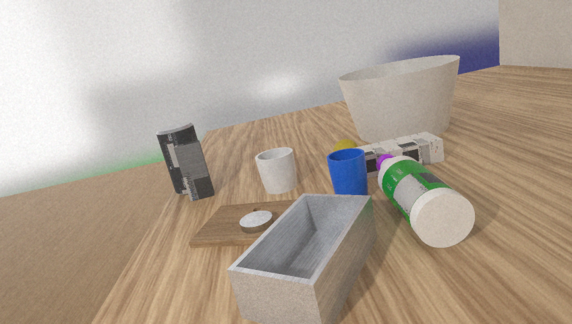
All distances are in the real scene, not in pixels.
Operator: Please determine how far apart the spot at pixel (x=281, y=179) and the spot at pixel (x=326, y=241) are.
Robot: 178 millimeters
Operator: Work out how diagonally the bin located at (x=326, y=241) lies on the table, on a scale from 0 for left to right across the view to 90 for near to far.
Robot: 61 deg
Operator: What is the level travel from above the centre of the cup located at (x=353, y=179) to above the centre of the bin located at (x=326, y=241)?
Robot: 163 millimeters
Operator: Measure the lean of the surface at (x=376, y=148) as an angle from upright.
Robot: 90 deg
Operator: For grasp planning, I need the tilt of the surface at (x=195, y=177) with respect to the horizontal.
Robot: 90 deg
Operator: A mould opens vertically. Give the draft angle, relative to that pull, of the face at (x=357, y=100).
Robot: 12 deg
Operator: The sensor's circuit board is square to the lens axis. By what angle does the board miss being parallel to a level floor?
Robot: 72 deg
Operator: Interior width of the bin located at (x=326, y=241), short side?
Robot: 70 millimeters
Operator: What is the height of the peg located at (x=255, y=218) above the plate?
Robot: 9 millimeters
